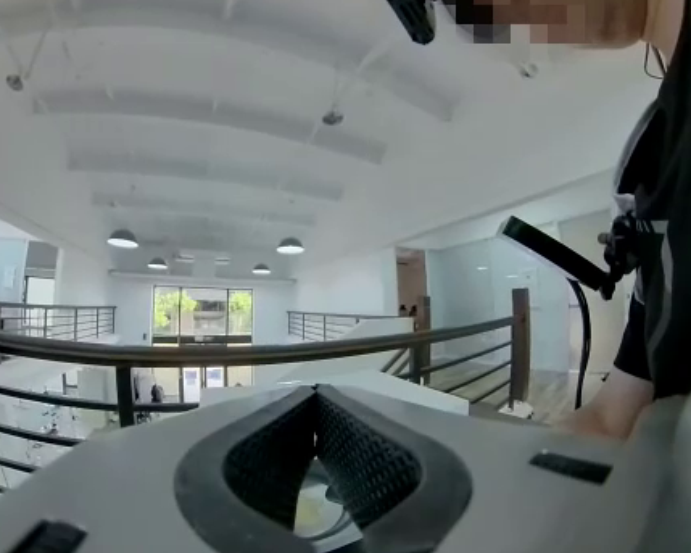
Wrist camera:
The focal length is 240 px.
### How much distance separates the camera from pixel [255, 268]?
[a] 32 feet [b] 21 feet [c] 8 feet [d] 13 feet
b

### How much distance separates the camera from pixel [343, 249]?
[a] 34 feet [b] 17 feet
b

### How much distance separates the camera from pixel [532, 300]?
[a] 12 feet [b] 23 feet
a

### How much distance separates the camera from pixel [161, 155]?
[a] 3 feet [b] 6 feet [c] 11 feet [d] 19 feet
c

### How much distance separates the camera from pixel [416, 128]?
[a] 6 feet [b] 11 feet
b

